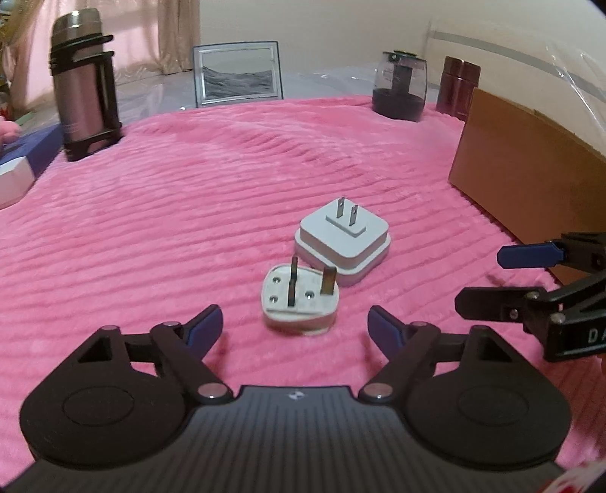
Q: Please compute the straight-line distance between the square white adapter near [342, 240] and the pink ribbed blanket near [189, 212].
A: ~0.152m.
Q: Judging by depth only, is the thermos flask near [85, 86] nearer to the viewer than the spot at pixel [257, 190]? Yes or no?
A: No.
Q: Tell me the distance between the camera and the square white adapter near [342, 240].
A: ~0.205m.
Q: I want to know how far the pink ribbed blanket near [189, 212] is from the camera.
A: ~0.263m.
